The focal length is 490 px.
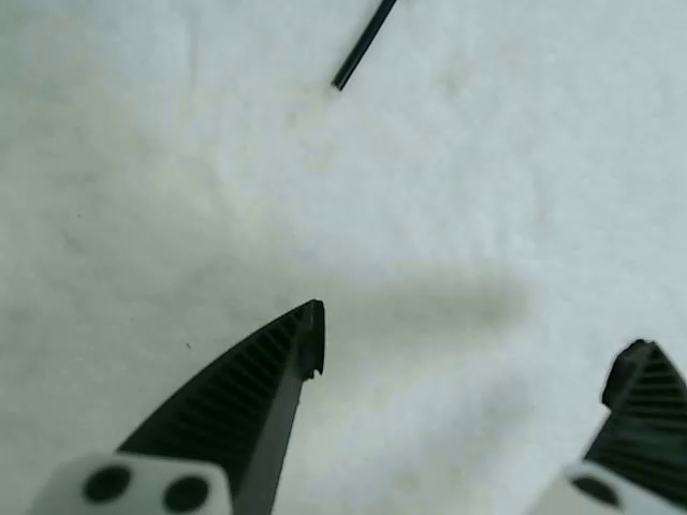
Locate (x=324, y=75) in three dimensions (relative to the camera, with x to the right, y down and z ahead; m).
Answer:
(-0.004, -0.052, 0.145)

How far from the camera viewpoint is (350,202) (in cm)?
14.5

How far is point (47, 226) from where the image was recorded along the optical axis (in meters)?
0.147

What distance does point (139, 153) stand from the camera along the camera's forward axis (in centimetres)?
14.6

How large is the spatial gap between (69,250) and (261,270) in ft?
0.190

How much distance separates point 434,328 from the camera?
0.146 m

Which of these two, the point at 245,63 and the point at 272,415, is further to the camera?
the point at 245,63

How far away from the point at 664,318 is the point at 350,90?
0.379ft

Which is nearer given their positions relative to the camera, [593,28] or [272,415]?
[272,415]

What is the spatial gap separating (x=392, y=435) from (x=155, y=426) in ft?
0.278

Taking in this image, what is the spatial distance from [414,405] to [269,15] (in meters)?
0.124

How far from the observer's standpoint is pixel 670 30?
0.472ft

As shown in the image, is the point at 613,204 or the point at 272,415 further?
the point at 613,204

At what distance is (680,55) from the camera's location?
0.144 metres

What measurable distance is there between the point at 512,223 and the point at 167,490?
0.381 feet

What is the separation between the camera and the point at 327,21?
144 mm

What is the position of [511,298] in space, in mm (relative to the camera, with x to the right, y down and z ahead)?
(52, 14, 146)

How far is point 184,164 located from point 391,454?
0.107m

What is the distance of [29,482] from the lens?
5.85 inches

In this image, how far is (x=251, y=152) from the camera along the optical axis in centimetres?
14.5

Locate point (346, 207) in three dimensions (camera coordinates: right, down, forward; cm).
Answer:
(0.3, -1.3, 14.5)
